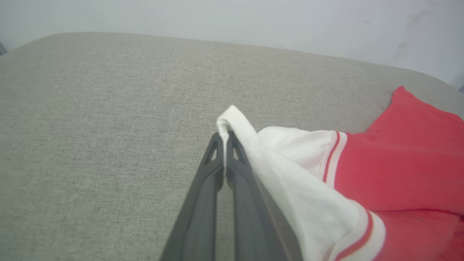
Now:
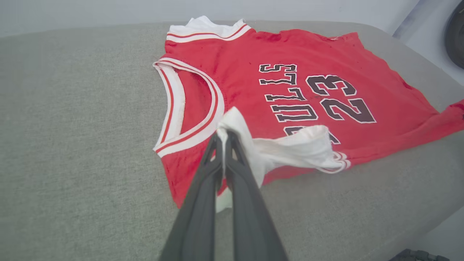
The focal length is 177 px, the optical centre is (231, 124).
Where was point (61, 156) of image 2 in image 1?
[86, 128]
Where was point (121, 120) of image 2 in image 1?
[152, 109]
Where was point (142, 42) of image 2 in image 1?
[191, 51]
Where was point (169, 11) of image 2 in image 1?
[221, 35]
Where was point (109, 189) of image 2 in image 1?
[118, 170]
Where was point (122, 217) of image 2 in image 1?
[120, 204]
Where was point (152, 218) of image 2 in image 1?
[150, 215]
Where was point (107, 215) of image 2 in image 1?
[106, 197]
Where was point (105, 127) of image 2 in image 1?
[135, 112]
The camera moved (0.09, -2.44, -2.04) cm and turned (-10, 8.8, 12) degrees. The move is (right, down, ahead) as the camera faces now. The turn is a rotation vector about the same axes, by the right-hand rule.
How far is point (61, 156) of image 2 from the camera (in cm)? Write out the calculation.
Same point in image 1: (86, 128)
Lens distortion: too large to triangulate
Estimated depth: about 17.7 cm
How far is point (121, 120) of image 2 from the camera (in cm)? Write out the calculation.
Same point in image 1: (152, 109)
Lens distortion: small
Without the rotation = (152, 109) rotated by (10, -8.8, -12) degrees = (109, 97)
Parallax in y = 97 - 120 = -23 px
Pixels from centre = 97 - 124 = -27 px
Depth = (focal length * move down - pixels from centre * move ahead) / parallax = (177 * (-2.44) - (-27) * (-2.04)) / (-23) = (-431.88 - 55.08) / (-23) = -486.96 / (-23) = 21.2 cm
